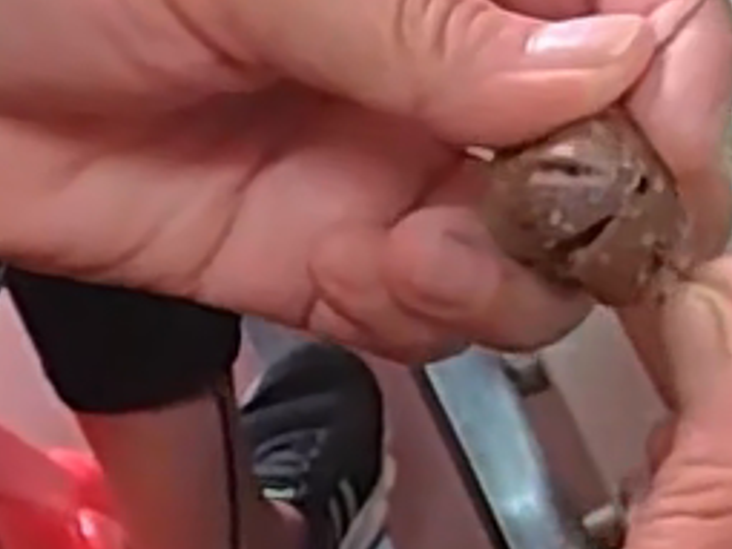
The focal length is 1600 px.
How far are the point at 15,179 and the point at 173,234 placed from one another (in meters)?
0.023

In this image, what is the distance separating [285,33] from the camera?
0.648ft

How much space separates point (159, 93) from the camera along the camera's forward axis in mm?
208

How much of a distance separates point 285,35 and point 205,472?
61.4 centimetres

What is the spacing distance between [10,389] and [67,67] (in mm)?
543

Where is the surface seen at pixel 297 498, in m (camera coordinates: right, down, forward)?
(-0.035, 0.113, 0.815)

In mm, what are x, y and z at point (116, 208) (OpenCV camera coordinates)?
(-35, -9, 226)

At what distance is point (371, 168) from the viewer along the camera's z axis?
233 mm

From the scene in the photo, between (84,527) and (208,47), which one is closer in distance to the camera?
(208,47)

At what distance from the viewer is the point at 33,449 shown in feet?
2.397

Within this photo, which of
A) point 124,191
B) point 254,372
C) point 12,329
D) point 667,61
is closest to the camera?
point 667,61

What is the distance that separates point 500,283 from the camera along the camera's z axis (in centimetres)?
20.4

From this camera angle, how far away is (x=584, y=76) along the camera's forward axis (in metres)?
0.189

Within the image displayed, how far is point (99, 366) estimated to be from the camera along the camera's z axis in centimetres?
70.0

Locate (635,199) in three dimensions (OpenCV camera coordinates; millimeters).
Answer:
(32, -9, 186)

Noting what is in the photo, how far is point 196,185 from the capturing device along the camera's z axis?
0.753 ft

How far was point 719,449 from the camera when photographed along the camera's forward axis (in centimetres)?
17.4

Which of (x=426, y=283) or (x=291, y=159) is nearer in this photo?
(x=426, y=283)

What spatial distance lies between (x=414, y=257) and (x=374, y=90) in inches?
0.84

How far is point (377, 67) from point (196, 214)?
0.045 m

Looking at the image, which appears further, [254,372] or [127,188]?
[254,372]

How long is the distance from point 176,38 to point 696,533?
0.087 meters

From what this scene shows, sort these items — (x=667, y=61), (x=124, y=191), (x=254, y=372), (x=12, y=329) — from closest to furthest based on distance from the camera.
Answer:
1. (x=667, y=61)
2. (x=124, y=191)
3. (x=12, y=329)
4. (x=254, y=372)
